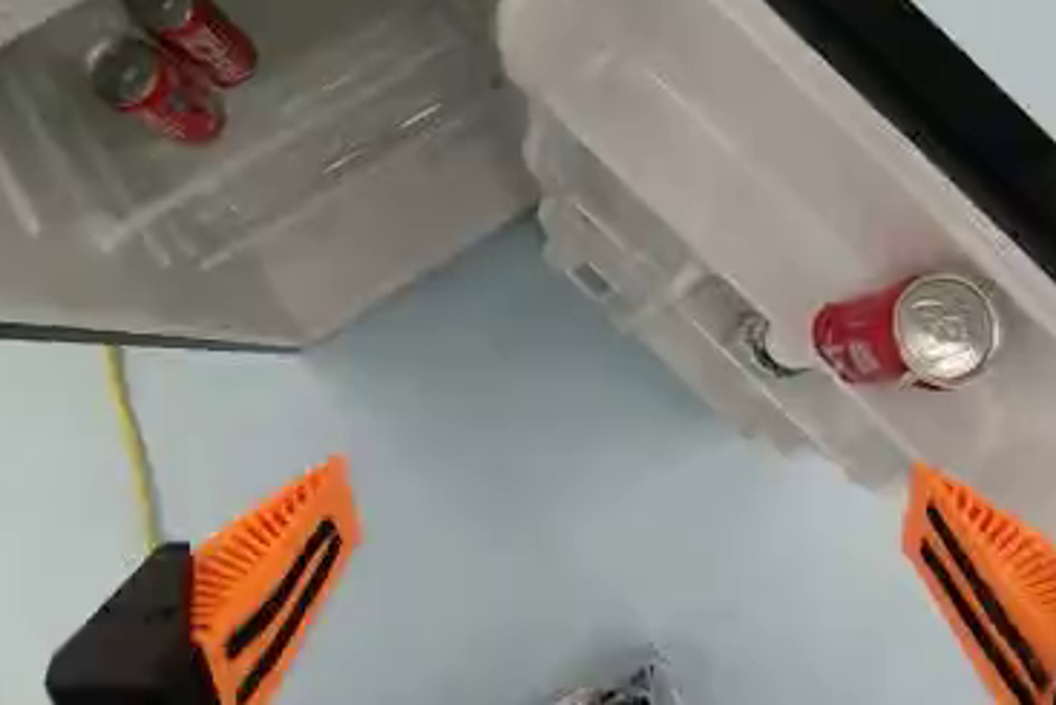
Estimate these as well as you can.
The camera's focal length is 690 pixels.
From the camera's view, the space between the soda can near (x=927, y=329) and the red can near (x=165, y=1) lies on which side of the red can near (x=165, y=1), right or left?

Right.

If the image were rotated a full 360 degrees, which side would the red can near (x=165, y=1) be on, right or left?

Left.

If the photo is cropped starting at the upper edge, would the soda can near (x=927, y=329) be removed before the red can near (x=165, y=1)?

No.

